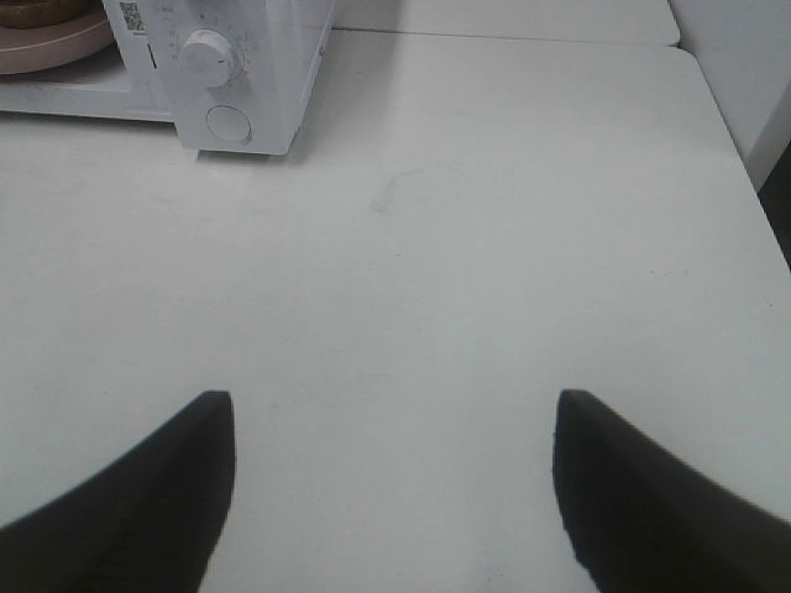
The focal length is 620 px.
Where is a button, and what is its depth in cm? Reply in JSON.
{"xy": [229, 124], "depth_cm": 50.3}
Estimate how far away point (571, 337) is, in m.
0.42
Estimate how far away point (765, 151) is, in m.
0.53
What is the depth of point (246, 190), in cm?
51.7
